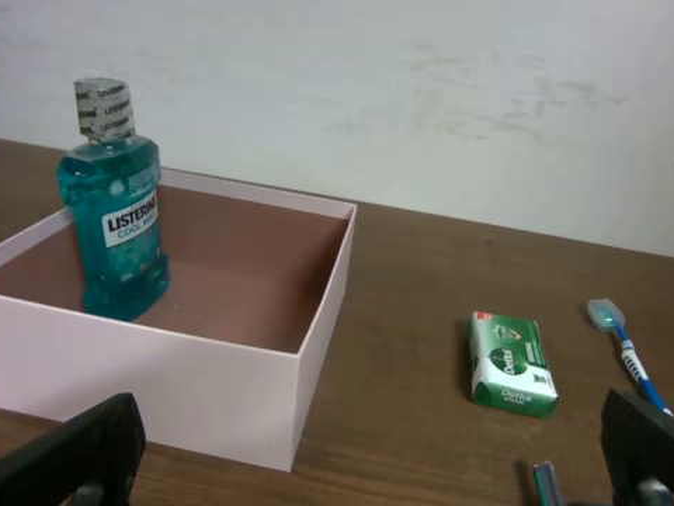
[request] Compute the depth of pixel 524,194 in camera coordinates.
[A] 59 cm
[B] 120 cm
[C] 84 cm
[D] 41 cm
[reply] A
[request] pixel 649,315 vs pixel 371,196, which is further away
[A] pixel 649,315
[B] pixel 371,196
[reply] B
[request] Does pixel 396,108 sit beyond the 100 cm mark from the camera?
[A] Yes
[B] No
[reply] B
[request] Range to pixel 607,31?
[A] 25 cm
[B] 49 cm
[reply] B
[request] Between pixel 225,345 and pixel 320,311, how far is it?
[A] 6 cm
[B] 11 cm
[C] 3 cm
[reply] A
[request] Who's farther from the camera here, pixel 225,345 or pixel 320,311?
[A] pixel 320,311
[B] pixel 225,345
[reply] A
